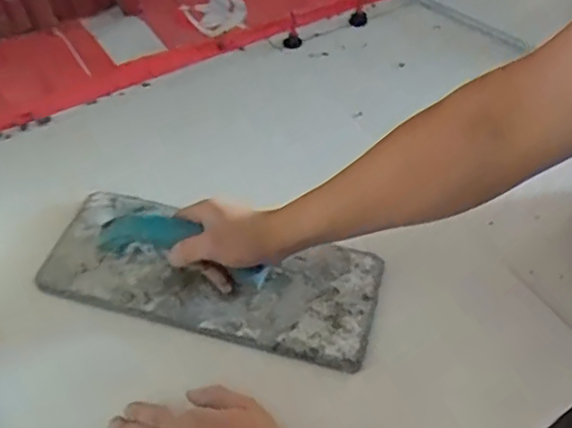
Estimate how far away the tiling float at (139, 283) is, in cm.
62.1
